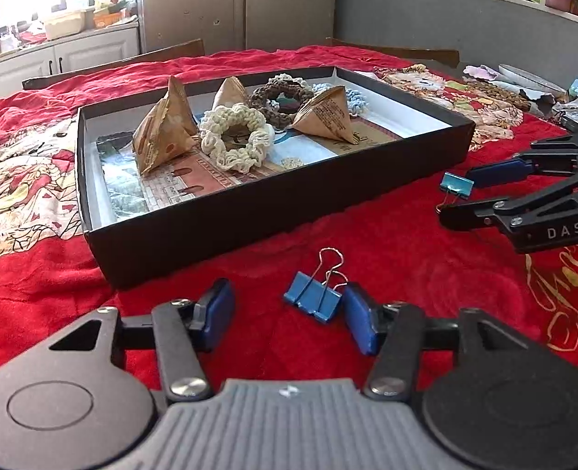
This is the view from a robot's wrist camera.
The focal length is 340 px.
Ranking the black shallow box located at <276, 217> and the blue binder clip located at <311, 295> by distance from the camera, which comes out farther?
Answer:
The black shallow box.
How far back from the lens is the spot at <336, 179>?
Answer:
Roughly 20.6 cm.
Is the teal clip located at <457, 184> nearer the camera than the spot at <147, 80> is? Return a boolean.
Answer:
True
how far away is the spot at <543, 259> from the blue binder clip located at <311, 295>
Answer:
Roughly 16.4 cm.
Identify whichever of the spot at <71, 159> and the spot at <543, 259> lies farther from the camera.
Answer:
The spot at <71, 159>.
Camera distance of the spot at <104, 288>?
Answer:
Roughly 16.5 cm.
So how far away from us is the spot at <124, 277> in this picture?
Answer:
Roughly 16.1 cm.
